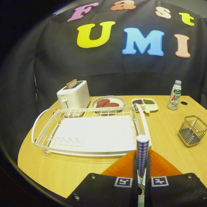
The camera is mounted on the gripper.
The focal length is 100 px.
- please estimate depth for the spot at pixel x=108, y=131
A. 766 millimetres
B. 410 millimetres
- B. 410 millimetres
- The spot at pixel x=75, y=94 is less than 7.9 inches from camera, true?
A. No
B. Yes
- A. No
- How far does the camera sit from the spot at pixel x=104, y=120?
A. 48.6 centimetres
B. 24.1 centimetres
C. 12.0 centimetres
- A. 48.6 centimetres
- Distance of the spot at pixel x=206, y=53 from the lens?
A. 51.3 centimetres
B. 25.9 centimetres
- A. 51.3 centimetres
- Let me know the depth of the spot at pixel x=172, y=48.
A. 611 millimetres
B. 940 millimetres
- A. 611 millimetres
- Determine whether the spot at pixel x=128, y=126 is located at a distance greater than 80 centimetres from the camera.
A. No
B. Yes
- A. No
